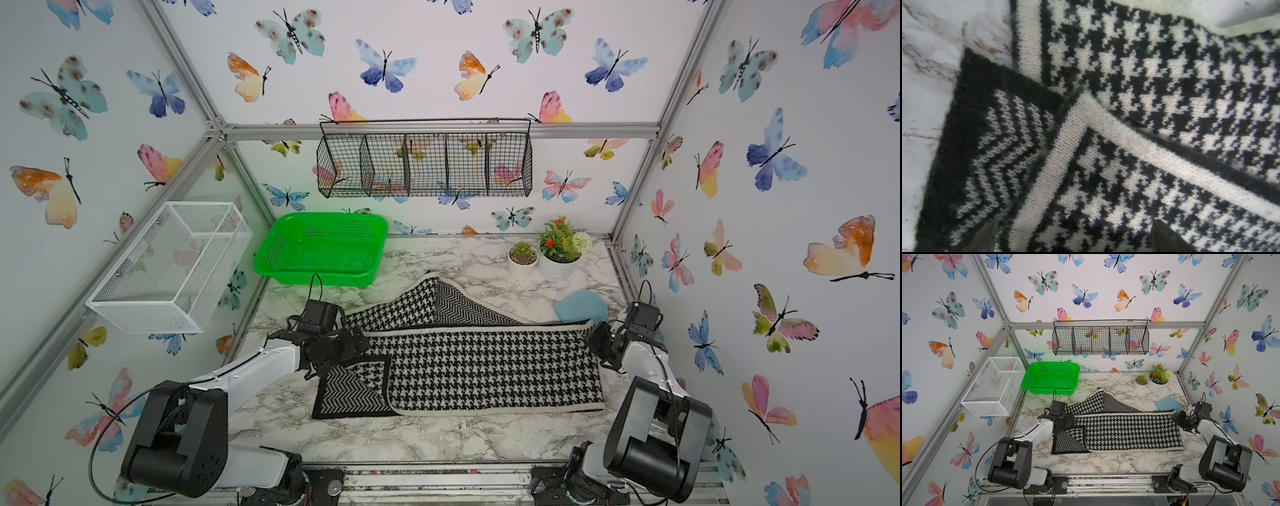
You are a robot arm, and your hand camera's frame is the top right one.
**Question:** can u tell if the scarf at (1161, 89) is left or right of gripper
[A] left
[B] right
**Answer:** [B]

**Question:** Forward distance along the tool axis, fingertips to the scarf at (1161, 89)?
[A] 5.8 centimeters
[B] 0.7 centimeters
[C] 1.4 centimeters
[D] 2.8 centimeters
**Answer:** [A]

